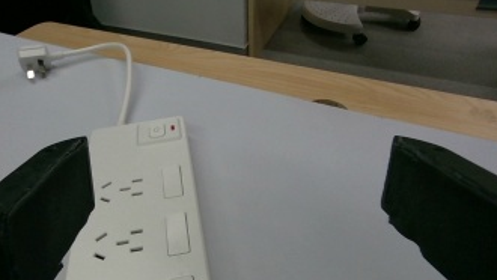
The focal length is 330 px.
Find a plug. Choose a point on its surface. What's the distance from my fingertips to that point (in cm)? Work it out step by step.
Where the fingertips would meet: pixel (234, 146), depth ≈ 11.2 cm
Plug: pixel (32, 54), depth ≈ 40.6 cm
Forward = object depth − fingertip depth = 40.6 − 11.2 = 29.4 cm
Right of the fingertips ≈ -22.9 cm
Down from the fingertips ≈ -9.7 cm
Total distance = √(forward² + right² + down²) = √(29.4² + (-22.9)² + (-9.7)²) = 38.5 cm
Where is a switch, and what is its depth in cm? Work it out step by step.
Location: (176, 234)
Opposite edges: (175, 214), (179, 253)
Apparent span = √((179 − 175)² + (253 − 214)²) = 39 px
Physical span ≈ 2.6 cm
Distance = focal length × physical span ÷ apparent span = 330 × 2.6 ÷ 39 = 22.0 cm
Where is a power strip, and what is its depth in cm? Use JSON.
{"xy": [137, 265], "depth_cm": 19.5}
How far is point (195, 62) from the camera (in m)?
0.458
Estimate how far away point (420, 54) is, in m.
1.521
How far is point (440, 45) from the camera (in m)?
1.570
